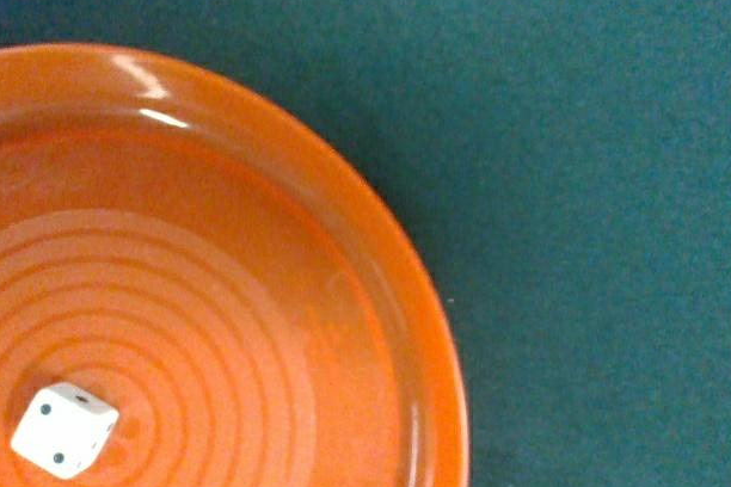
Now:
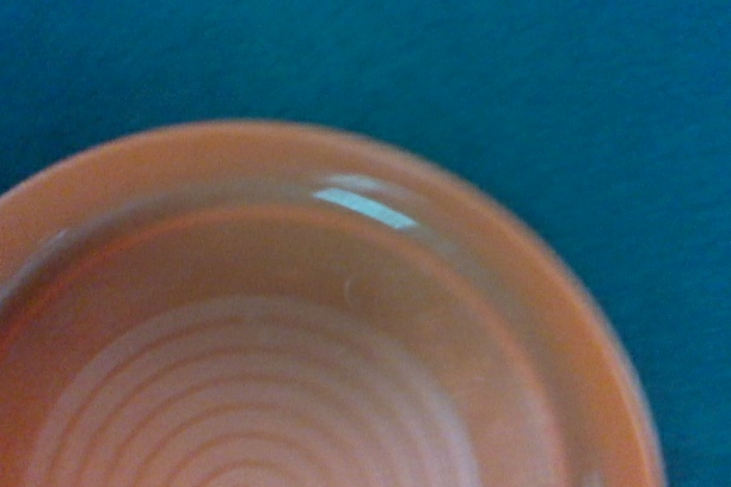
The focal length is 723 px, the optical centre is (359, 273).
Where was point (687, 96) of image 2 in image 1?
[583, 135]
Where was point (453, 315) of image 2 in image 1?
[323, 280]
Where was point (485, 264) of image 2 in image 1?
[358, 239]
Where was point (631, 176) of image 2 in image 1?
[515, 195]
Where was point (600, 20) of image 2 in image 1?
[522, 47]
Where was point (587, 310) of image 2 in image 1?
[430, 300]
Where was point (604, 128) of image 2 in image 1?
[502, 146]
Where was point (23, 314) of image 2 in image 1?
out of view
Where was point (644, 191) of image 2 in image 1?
[523, 212]
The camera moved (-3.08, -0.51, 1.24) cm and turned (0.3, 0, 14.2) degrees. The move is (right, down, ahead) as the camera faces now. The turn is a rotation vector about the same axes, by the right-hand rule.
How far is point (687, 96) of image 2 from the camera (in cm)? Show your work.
Same point in image 1: (583, 135)
Lens distortion: small
Without the rotation = (583, 135) rotated by (-0.3, 0, -14.2) degrees = (543, 88)
Disparity in x = 543 − 687 = -144 px
Pixels from centre = 543 − 359 = 184 px
Depth = (focal length × move right − pixels from centre × move ahead) ÷ disparity = (723 × (-3.08) − 184 × 1.24) ÷ (-144) = (-2226.84 − 228.16) ÷ (-144) = -2455 ÷ (-144) = 17.0 cm
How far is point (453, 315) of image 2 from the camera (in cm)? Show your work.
Same point in image 1: (323, 280)
Lens distortion: small
Without the rotation = (323, 280) rotated by (-0.3, 0, -14.2) degrees = (326, 292)
Disparity in x = 326 − 453 = -127 px
Pixels from centre = 326 − 359 = -33 px
Depth = (focal length × move right − pixels from centre × move ahead) ÷ disparity = (723 × (-3.08) − (-33) × 1.24) ÷ (-127) = (-2226.84 − (-40.92)) ÷ (-127) = -2185.92 ÷ (-127) = 17.2 cm
